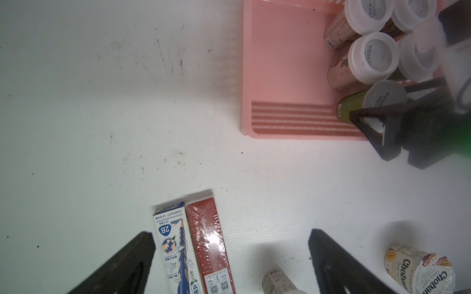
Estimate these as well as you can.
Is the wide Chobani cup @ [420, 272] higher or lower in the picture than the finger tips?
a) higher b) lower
b
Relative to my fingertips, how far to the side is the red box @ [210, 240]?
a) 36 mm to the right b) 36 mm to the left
b
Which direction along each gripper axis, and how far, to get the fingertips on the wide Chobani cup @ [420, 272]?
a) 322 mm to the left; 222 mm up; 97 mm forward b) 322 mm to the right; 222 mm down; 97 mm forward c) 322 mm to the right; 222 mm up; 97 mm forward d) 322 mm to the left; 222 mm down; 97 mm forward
b
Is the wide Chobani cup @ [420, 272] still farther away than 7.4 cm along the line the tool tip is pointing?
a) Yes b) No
a
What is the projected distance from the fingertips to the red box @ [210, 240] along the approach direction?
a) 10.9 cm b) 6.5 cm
a
